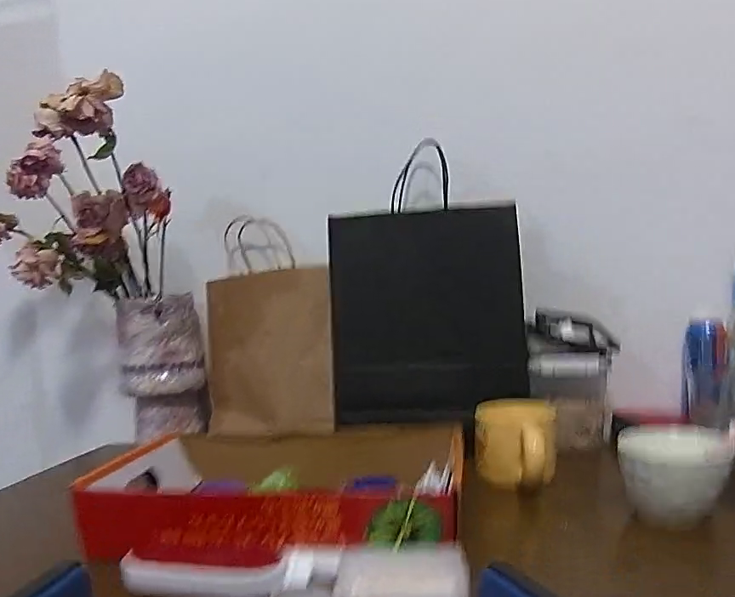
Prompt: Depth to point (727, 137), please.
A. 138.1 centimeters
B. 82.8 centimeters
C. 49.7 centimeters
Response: B

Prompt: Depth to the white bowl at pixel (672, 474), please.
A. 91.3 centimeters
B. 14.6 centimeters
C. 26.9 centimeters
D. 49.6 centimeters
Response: D

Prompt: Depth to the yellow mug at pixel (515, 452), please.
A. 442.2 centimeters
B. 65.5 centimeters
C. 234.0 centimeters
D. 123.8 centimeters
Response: B

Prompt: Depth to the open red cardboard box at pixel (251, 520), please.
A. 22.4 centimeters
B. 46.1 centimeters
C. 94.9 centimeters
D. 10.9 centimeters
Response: B

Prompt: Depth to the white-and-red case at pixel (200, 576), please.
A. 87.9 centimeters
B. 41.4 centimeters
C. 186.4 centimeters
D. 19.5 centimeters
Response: B

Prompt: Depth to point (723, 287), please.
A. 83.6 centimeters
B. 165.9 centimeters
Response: A

